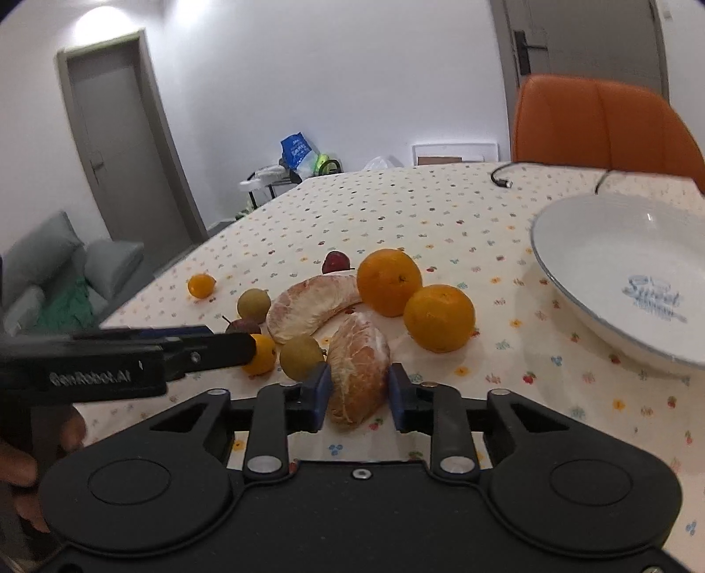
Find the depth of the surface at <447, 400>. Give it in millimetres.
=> Approx. 87mm.
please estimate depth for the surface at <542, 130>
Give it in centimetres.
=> Approx. 47.4cm.
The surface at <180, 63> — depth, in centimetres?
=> Approx. 186.5cm.
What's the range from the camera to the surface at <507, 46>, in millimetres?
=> Approx. 1111mm.
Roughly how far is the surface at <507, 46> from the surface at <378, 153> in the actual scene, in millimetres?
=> Approx. 958mm.
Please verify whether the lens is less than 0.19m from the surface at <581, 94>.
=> No.
